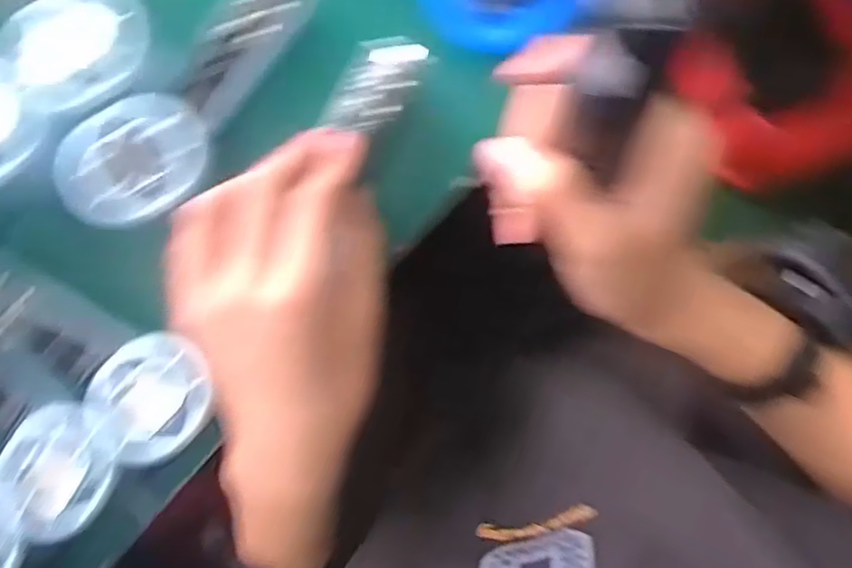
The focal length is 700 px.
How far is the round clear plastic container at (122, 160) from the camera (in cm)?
35.5
